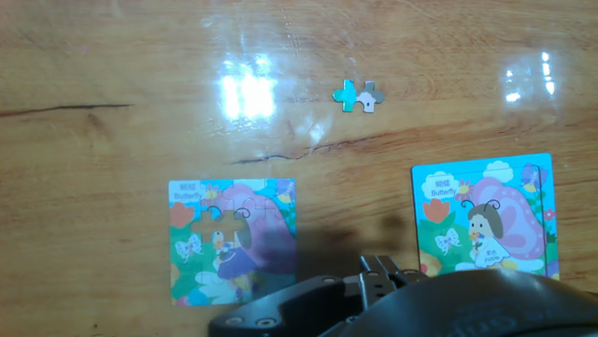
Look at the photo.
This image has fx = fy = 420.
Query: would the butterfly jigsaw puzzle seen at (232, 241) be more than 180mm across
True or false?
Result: false
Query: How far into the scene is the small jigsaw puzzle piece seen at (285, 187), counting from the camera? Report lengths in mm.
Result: 416mm
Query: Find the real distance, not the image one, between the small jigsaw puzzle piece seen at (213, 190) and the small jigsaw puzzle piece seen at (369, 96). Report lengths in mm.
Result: 179mm
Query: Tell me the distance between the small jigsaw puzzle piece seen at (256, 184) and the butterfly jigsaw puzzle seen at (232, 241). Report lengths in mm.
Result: 59mm
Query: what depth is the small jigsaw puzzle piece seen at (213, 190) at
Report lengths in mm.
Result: 407mm
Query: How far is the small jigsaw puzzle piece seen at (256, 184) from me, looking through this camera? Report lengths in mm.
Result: 413mm
